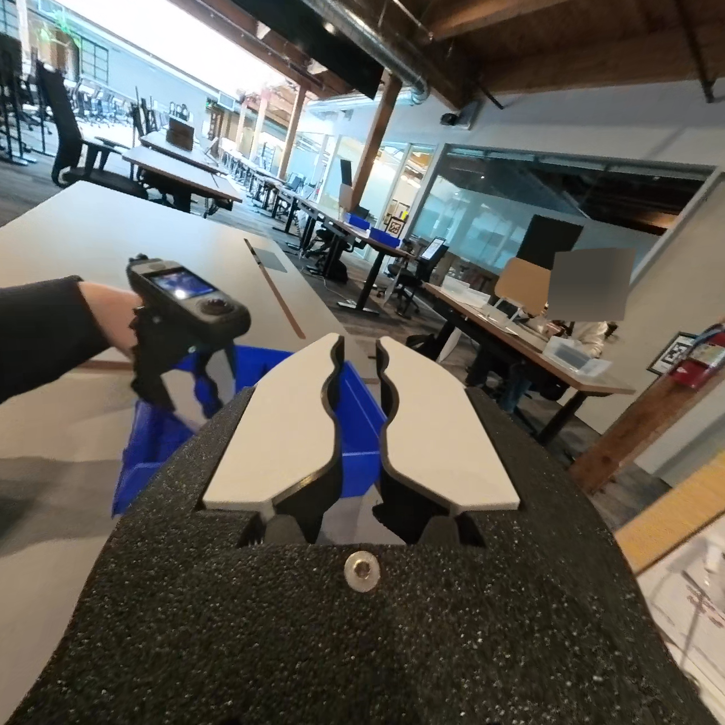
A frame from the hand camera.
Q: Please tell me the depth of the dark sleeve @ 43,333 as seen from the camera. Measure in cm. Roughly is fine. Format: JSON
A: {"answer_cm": 26}
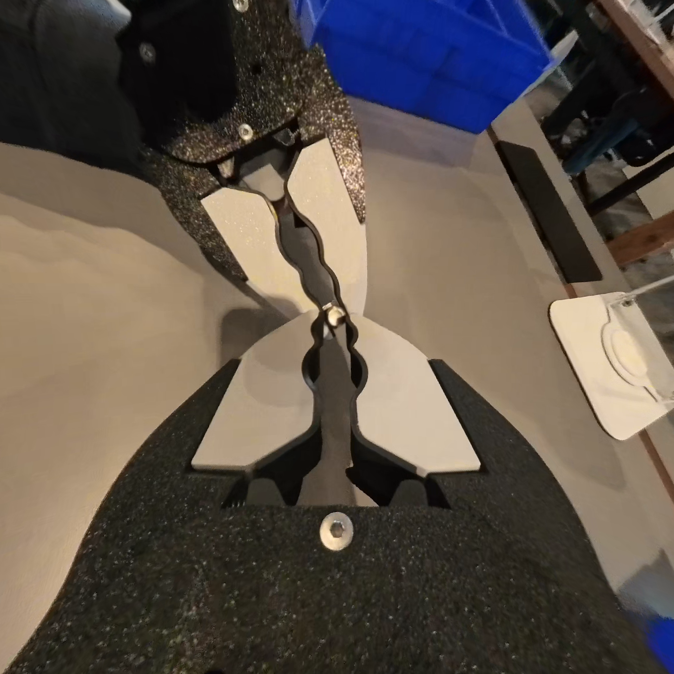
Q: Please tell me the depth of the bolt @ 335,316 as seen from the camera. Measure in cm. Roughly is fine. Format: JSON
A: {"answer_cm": 14}
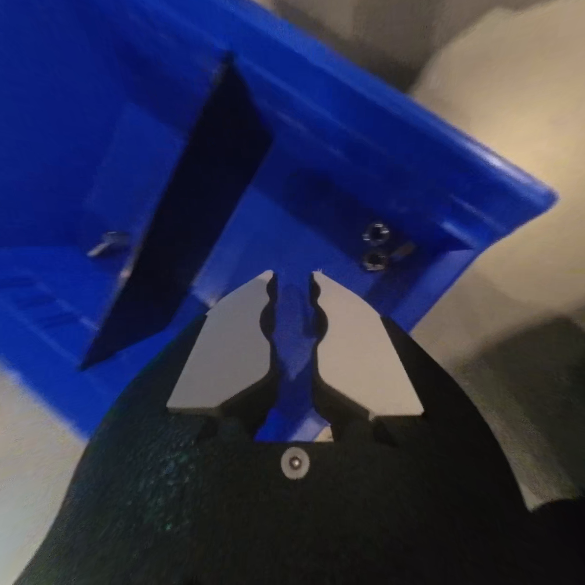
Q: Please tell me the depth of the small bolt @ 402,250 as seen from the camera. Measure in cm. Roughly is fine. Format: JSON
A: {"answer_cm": 17}
